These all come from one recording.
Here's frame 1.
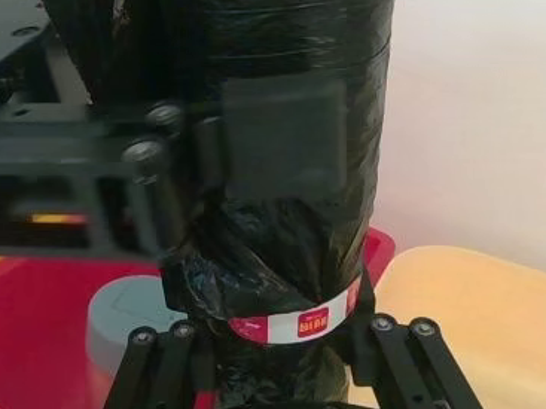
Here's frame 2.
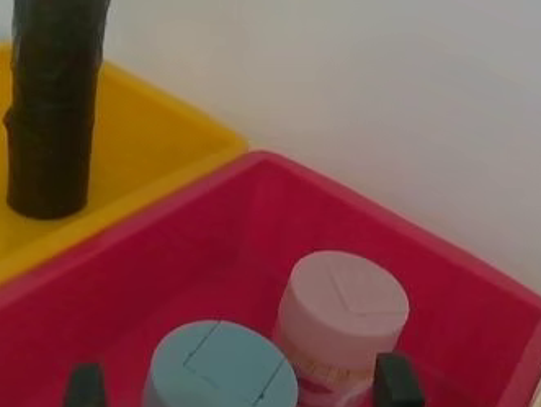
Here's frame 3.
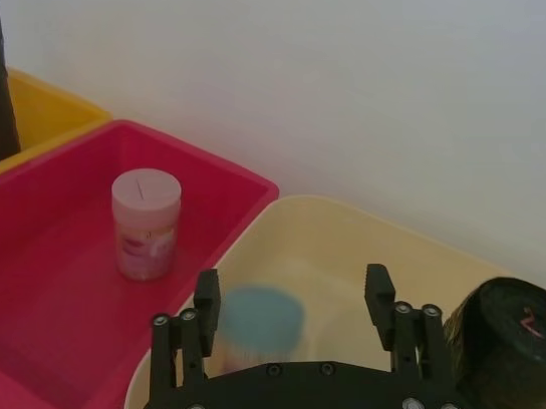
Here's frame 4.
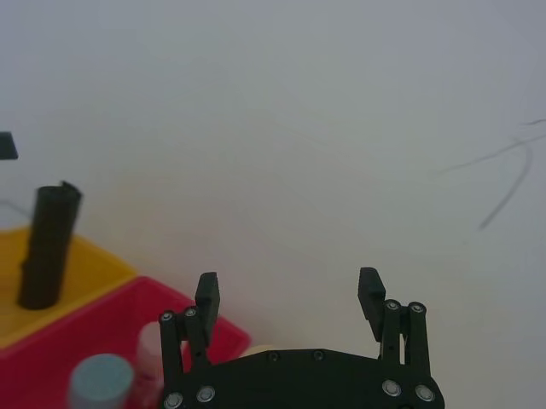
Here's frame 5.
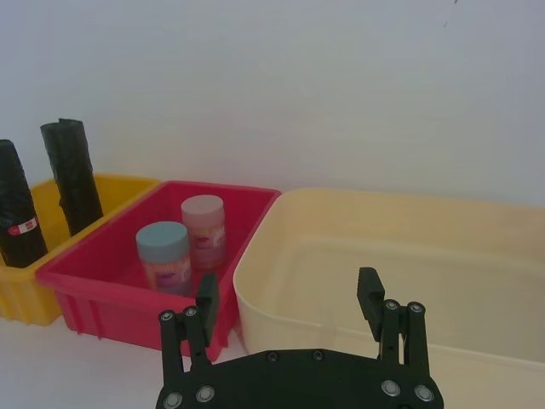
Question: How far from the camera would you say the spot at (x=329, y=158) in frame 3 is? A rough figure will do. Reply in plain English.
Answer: The spot at (x=329, y=158) in frame 3 is at a depth of 0.41 metres.

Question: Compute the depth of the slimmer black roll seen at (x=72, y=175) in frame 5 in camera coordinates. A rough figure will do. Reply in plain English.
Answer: Along the camera's viewing axis, the slimmer black roll seen at (x=72, y=175) in frame 5 is 0.43 metres out.

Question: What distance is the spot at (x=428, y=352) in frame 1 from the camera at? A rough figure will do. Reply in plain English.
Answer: Looking through the camera, the spot at (x=428, y=352) in frame 1 is about 0.15 metres away.

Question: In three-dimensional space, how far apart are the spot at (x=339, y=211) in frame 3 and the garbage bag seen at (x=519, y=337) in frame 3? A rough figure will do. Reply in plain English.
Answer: Measured point to point, the spot at (x=339, y=211) in frame 3 and the garbage bag seen at (x=519, y=337) in frame 3 are 0.21 metres apart.

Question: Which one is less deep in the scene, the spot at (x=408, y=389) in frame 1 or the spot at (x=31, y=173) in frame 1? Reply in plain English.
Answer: In the depth comparison of the spot at (x=408, y=389) in frame 1 and the spot at (x=31, y=173) in frame 1, the closer one is the spot at (x=31, y=173) in frame 1.

